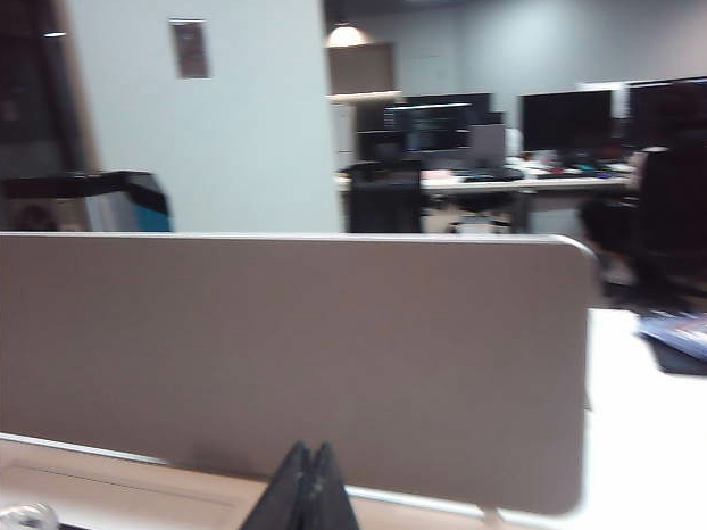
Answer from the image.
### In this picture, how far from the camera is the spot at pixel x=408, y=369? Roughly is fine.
It's roughly 0.6 meters from the lens.

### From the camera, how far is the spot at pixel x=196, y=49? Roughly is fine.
Roughly 1.9 meters from the viewpoint.

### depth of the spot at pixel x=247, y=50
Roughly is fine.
About 1.9 meters from the camera.

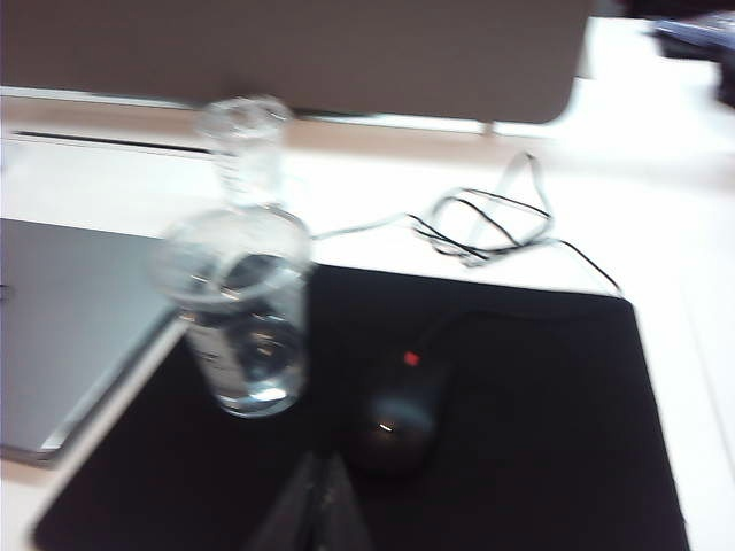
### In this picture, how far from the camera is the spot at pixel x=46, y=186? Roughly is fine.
It's roughly 0.6 meters from the lens.

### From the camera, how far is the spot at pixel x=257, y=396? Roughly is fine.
Roughly 0.3 meters from the viewpoint.

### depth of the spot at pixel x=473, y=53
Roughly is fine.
About 0.7 meters from the camera.

